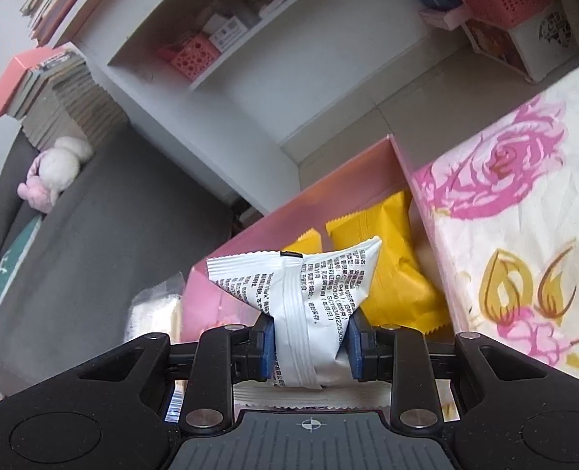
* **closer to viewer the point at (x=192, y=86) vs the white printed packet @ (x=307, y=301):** the white printed packet @ (x=307, y=301)
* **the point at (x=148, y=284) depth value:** 76.6 cm
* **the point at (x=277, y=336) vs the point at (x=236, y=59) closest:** the point at (x=277, y=336)
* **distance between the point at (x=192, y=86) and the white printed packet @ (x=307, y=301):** 86.9 cm
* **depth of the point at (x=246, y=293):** 13.1 cm
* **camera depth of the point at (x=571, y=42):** 57.1 cm
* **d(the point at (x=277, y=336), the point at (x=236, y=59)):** 103.1 cm
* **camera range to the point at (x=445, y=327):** 18.2 cm
